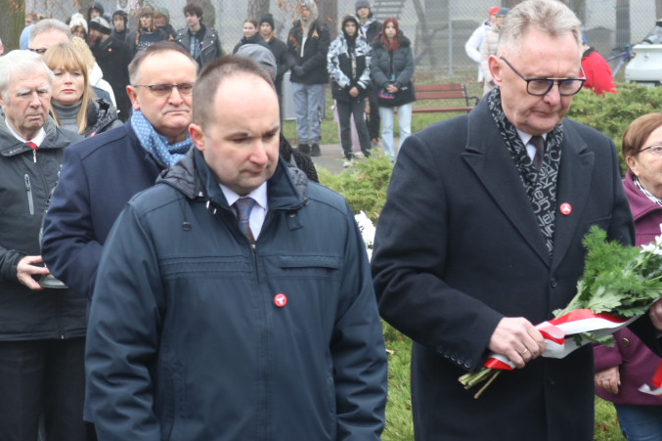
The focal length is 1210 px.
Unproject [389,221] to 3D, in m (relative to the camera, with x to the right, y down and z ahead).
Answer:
(0.18, 0.00, 3.66)

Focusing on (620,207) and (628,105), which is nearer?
(620,207)

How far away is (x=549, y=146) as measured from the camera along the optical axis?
373 centimetres

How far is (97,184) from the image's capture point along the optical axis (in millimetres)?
4513

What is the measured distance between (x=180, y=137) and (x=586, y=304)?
174 centimetres

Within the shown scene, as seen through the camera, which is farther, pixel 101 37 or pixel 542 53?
pixel 101 37

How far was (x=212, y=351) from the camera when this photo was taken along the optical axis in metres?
3.17

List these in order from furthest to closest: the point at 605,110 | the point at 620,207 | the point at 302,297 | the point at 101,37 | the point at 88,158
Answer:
the point at 101,37, the point at 605,110, the point at 88,158, the point at 620,207, the point at 302,297

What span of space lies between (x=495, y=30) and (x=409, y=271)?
2.77 metres

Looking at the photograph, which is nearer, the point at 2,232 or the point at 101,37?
the point at 2,232

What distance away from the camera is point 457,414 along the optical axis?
3.66 m

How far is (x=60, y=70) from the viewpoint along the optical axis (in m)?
6.20

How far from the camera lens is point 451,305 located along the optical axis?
350cm

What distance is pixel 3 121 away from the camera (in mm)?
5377

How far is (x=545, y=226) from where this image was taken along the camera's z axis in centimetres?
366

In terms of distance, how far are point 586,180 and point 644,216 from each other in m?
1.53

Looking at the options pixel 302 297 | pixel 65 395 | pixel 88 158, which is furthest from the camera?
pixel 65 395

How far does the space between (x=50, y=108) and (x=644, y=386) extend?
3011mm

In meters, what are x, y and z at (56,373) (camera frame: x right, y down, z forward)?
(-1.21, 0.67, 5.36)

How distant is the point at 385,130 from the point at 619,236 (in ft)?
43.9

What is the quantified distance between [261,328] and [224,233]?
27 centimetres

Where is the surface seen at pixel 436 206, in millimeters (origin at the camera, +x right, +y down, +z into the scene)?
(316, -41, 3611)

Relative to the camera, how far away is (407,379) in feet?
23.0
